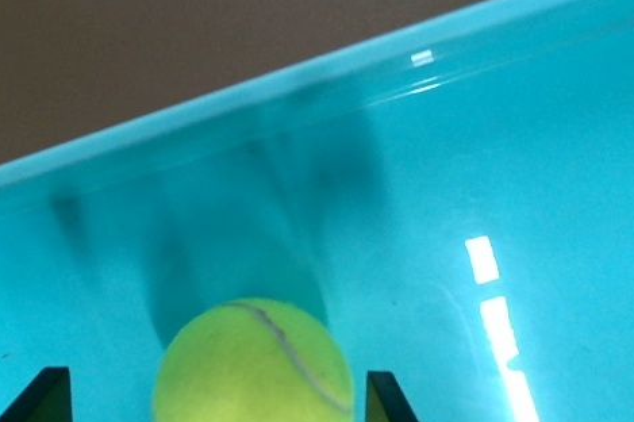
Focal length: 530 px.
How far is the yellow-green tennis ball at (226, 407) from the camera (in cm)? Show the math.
Physical size ≈ 5.5 cm
Opposite edges: (153, 407), (352, 407)
Apparent size = 352 - 153 = 199 px
Depth = focal length × physical size / apparent size = 530 × 5.5 / 199 = 14.6 cm
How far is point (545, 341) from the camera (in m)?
0.182
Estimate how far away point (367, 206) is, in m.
0.183
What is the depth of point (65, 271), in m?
0.206
